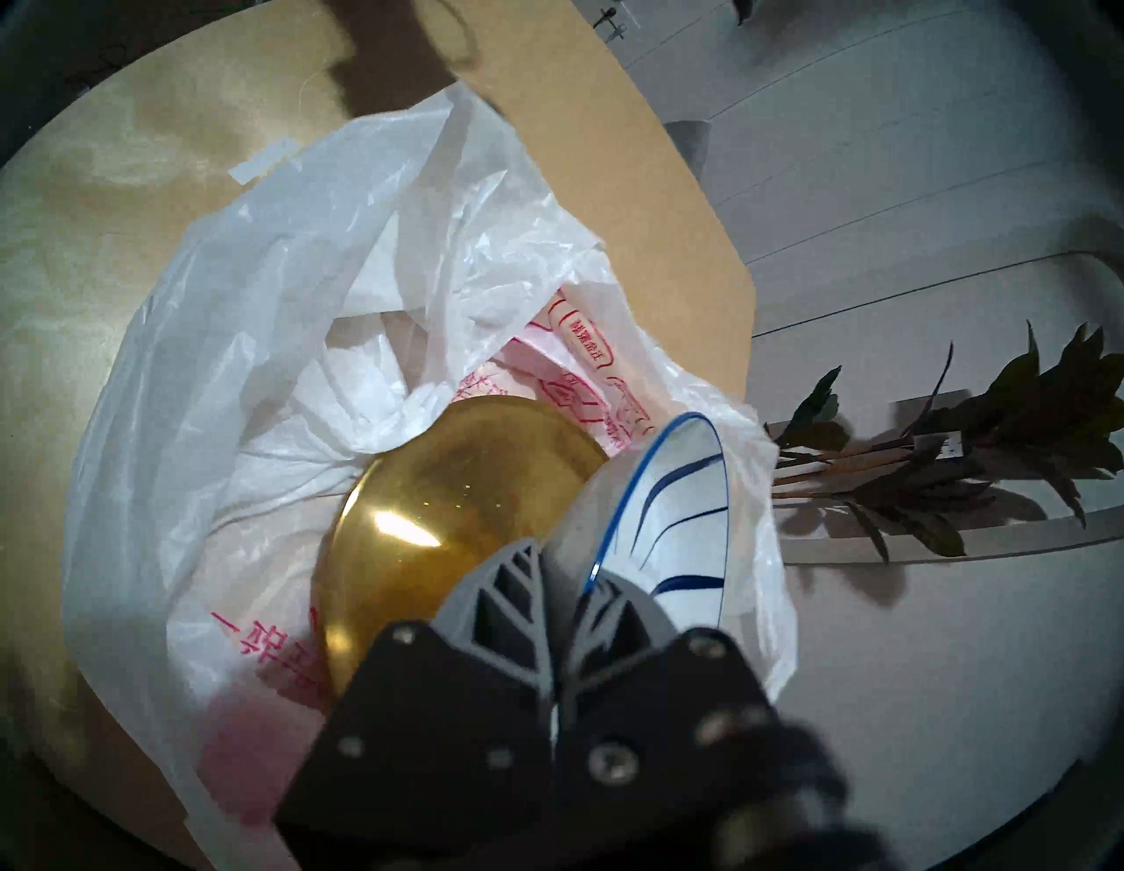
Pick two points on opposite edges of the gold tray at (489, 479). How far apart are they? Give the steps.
Actual size ≈ 17.3 cm
Edges: (317, 608), (563, 416)
Size in pixels = √((563 - 317)² + (608 - 416)²) = 312 px
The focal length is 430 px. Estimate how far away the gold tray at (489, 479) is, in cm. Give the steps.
Depth = focal length · actual size / size in pixels = 430 · 17.3 / 312 = 23.8 cm
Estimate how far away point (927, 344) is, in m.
1.48
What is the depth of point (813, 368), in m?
1.82
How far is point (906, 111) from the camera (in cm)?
141.4
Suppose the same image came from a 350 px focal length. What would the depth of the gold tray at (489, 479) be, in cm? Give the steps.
Depth = focal length · actual size / size in pixels = 350 · 17.3 / 312 = 19.4 cm
